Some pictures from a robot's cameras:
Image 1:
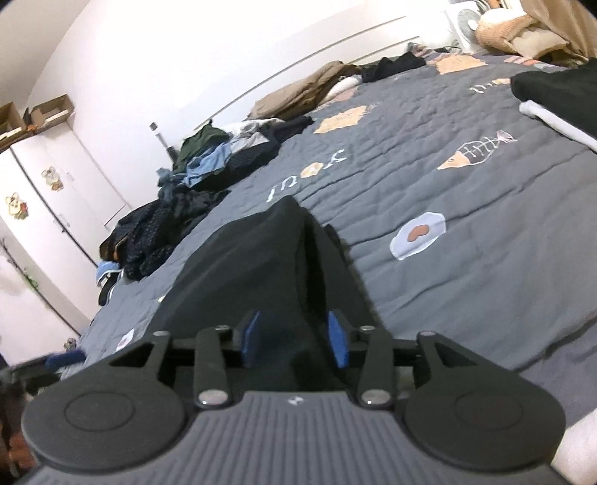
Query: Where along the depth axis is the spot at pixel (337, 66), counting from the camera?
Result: 1.4 meters.
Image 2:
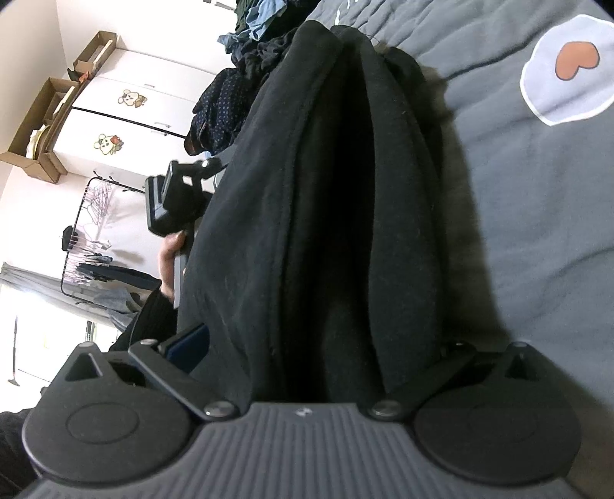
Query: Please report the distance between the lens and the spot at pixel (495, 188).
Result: 0.1 meters.
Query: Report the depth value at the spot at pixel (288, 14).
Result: 0.6 meters.
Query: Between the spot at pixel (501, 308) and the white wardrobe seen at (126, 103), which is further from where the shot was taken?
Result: The white wardrobe seen at (126, 103).
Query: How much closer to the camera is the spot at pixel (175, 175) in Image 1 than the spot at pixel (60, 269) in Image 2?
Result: 0.7 meters.
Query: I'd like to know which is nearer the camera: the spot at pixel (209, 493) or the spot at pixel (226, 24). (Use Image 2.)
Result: The spot at pixel (209, 493).
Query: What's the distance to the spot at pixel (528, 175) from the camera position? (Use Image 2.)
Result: 0.1 meters.
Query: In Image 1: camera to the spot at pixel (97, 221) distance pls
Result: 2.0 meters.
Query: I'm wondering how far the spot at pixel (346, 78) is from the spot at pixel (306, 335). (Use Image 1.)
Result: 1.6 meters.
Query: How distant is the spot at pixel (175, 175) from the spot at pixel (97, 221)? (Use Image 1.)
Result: 1.6 meters.
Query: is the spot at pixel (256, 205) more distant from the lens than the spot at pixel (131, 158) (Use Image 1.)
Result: No.
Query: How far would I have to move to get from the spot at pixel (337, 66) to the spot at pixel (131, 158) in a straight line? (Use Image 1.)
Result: 1.9 meters.
